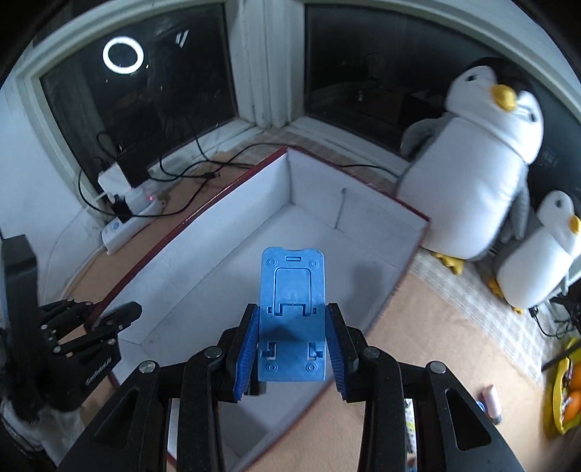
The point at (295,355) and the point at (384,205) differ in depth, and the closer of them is the point at (295,355).
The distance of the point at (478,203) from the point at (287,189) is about 258 mm.
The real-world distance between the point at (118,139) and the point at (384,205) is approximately 393 mm.
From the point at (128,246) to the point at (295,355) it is 348 mm.
